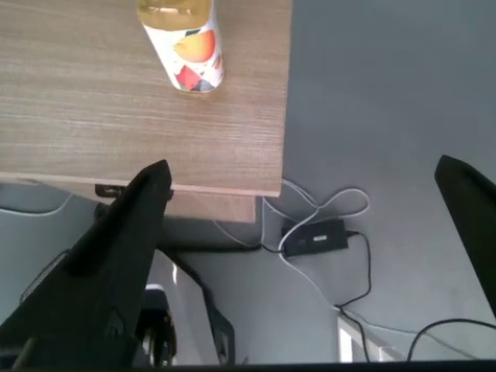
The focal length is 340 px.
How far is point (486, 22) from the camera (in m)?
1.316
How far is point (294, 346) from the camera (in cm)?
100.9
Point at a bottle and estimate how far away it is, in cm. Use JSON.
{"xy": [179, 21], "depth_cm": 27.0}
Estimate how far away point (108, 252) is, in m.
0.079
